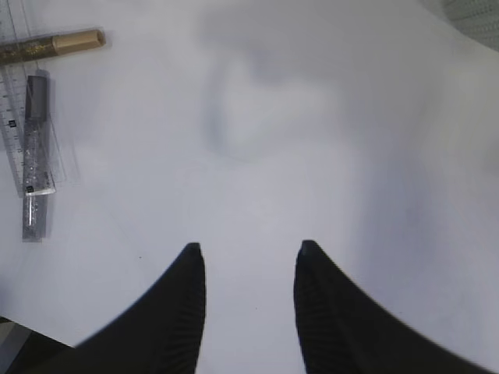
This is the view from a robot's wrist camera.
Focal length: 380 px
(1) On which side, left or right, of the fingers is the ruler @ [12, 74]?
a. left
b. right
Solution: a
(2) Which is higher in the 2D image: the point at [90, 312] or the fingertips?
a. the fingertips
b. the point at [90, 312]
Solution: a
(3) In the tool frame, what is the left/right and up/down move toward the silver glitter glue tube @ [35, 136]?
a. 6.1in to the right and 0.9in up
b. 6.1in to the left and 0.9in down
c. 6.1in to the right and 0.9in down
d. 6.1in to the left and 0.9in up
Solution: b
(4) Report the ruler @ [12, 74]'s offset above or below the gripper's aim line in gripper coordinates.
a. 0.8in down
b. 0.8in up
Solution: b
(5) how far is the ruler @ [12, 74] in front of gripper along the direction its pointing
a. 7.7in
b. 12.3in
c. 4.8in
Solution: a
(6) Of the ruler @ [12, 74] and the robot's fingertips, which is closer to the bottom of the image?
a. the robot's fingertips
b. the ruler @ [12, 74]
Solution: a
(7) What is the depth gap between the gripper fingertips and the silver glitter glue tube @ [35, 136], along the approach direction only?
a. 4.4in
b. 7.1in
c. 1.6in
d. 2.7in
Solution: b
